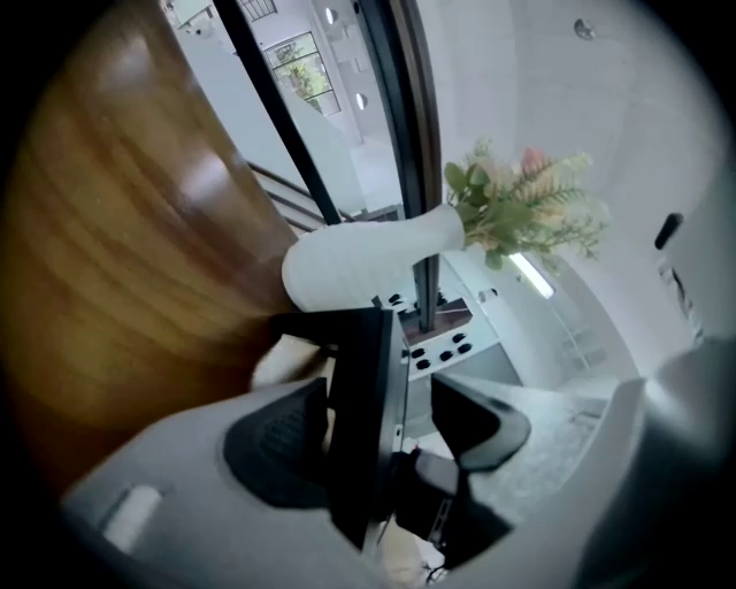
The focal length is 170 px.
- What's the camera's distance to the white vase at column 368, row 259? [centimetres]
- 17.8 centimetres or so.
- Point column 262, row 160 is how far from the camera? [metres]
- I'd say 1.273 metres.
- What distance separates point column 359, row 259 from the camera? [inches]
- Point column 359, row 259 sits about 6.9 inches away.
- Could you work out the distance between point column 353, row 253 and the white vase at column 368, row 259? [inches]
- Approximately 0.7 inches.
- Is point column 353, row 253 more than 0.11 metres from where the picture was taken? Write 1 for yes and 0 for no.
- 1
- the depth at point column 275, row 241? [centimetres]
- 20.1 centimetres, roughly.
